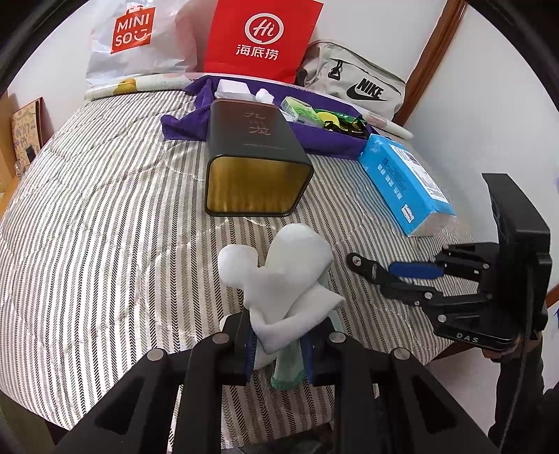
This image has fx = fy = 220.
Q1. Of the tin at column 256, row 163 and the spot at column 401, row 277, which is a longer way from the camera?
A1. the spot at column 401, row 277

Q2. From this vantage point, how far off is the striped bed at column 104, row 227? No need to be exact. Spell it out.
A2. fourteen centimetres

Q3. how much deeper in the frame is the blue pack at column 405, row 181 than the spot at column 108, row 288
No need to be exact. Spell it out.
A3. eleven centimetres

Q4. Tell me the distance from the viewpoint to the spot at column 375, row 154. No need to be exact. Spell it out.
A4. twenty-eight centimetres

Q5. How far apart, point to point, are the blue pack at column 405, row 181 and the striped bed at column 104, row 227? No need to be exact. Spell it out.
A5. thirty-three centimetres

